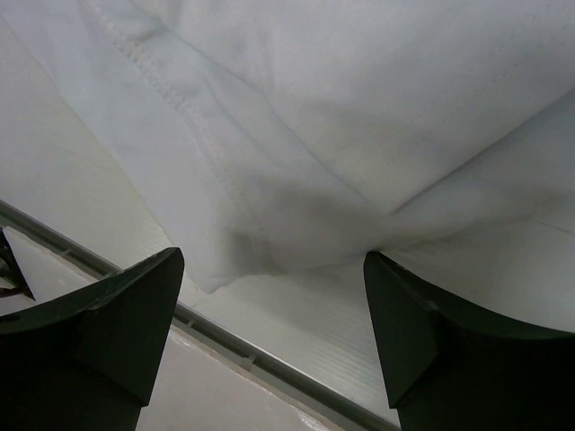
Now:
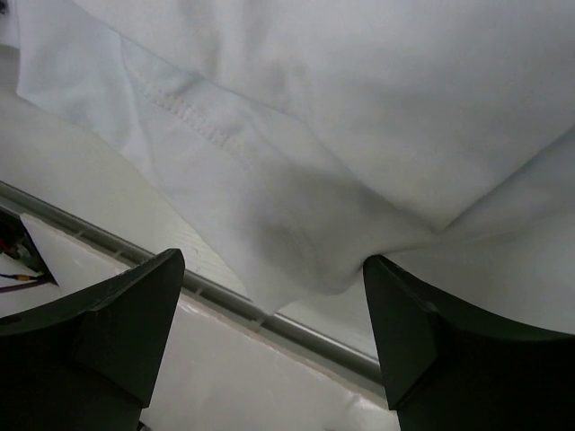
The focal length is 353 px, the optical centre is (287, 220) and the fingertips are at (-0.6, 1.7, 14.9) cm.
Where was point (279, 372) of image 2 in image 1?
[268, 410]
